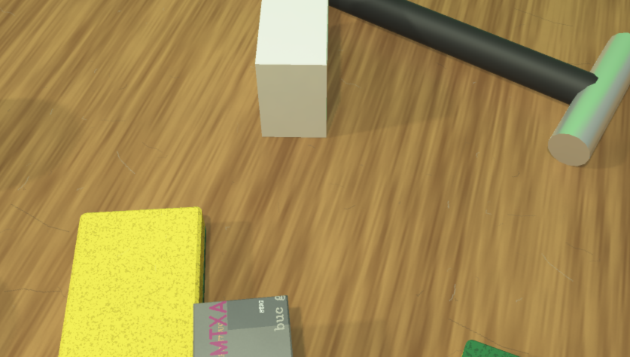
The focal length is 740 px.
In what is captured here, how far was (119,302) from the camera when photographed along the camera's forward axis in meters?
0.390

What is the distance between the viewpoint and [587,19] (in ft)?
1.840

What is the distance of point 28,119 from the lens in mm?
502

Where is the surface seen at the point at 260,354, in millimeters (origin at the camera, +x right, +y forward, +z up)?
(-26, 352, -84)

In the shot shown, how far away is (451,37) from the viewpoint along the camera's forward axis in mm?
518

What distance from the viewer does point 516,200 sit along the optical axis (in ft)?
1.504

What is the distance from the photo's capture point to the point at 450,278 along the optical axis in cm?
42.5

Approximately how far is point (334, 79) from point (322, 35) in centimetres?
7.3

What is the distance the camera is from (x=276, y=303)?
36.9 cm

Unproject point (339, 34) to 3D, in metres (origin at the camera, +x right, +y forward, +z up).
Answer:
(0.018, 0.553, 0.107)

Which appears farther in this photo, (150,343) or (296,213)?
(296,213)

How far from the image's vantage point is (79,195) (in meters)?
0.463

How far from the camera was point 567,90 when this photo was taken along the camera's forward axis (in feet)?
1.609

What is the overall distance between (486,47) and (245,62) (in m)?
0.170

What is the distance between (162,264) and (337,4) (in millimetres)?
253

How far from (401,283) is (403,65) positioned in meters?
0.179

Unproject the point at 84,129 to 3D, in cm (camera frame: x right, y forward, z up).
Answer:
(-15.4, 49.6, 3.3)

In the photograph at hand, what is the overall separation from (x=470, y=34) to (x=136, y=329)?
0.981 ft

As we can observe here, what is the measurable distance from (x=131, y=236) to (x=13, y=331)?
0.266 ft

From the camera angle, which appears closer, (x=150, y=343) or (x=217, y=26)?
(x=150, y=343)

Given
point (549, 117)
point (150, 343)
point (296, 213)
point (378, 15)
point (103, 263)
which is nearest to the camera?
point (150, 343)

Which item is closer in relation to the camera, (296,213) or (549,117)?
(296,213)

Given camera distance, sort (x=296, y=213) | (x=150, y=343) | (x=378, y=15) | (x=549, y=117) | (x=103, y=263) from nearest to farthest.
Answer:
(x=150, y=343) → (x=103, y=263) → (x=296, y=213) → (x=549, y=117) → (x=378, y=15)
